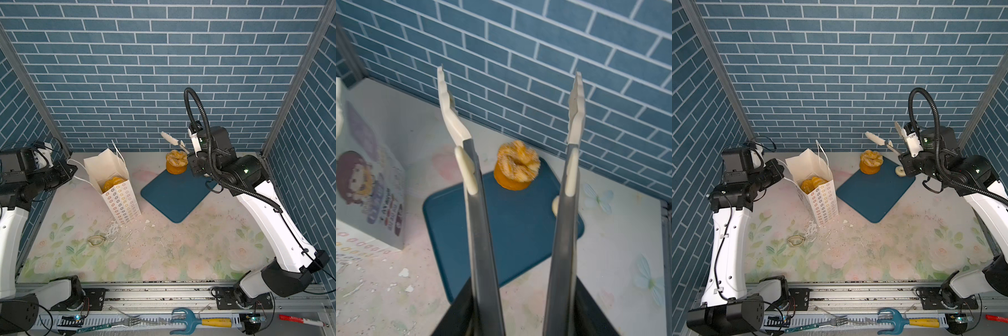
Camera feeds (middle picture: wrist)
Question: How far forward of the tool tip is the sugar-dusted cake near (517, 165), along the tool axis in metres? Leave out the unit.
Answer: 0.399

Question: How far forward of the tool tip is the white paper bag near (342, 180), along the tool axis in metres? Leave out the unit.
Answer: 0.184

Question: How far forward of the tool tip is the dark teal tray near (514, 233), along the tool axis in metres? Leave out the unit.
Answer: 0.323

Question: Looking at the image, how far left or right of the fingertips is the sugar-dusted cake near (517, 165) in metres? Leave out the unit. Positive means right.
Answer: -0.002

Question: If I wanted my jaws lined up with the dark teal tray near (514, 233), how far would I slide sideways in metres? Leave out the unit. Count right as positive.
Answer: -0.010

